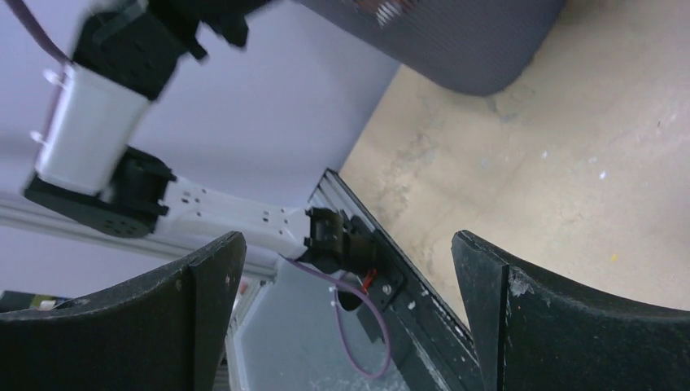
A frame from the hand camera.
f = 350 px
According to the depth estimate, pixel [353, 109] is 79.4 cm from the camera.
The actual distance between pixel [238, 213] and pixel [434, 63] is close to 32.9 cm.
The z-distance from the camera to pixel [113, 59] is 23.2 cm.
